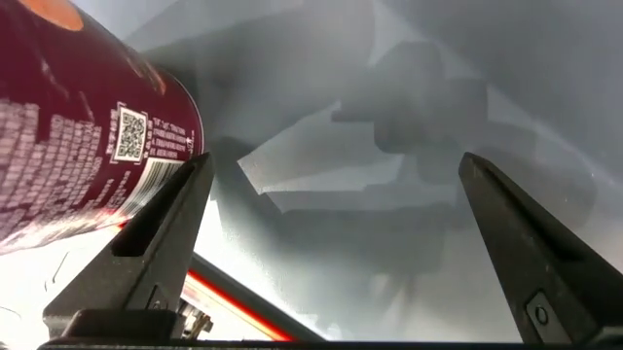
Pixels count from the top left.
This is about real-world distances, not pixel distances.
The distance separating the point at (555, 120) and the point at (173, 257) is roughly 17.6 centimeters.
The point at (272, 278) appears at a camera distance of 14.3 centimeters.
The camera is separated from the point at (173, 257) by 8.9 centimeters.
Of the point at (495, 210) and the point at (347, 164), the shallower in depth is the point at (495, 210).
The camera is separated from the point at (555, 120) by 15.6 centimeters.
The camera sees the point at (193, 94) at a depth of 14.5 centimeters.
